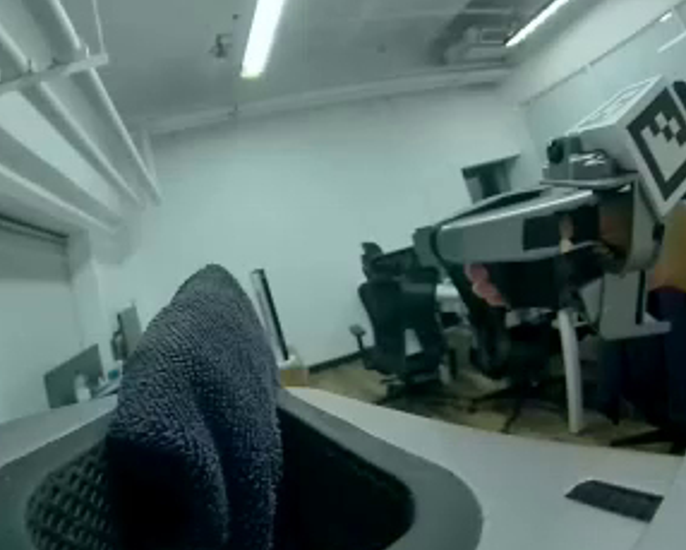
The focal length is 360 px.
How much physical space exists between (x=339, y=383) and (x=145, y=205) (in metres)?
2.368

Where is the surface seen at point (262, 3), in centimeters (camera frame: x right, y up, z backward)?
(-39.8, 173.9, -192.5)

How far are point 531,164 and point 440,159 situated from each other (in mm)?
1415

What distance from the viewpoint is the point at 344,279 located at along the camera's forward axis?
374.7 centimetres

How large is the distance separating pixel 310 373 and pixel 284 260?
1.105m

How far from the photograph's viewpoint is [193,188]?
127.84 inches

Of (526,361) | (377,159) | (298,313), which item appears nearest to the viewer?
(526,361)

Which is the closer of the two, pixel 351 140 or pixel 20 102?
pixel 20 102

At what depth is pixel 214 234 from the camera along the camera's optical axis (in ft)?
10.819

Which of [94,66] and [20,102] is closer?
[94,66]

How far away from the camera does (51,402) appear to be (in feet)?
3.619

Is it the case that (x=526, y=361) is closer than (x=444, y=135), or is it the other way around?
(x=526, y=361)

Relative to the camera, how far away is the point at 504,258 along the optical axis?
232 millimetres

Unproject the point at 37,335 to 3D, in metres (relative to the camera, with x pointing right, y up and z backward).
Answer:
(-1.585, -0.400, -1.494)

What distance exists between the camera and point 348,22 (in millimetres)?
3254

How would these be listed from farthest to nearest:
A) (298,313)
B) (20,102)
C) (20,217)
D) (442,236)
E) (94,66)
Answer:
(298,313) → (20,217) → (20,102) → (94,66) → (442,236)

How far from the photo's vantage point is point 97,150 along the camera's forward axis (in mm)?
1493

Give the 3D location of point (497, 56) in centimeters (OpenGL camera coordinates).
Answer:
(217.8, 266.4, -436.7)

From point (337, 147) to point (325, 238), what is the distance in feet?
3.347

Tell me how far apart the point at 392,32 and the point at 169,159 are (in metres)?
2.891

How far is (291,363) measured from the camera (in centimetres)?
314.0

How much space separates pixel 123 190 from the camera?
217.5 centimetres

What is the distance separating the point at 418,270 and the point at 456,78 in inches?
118.41
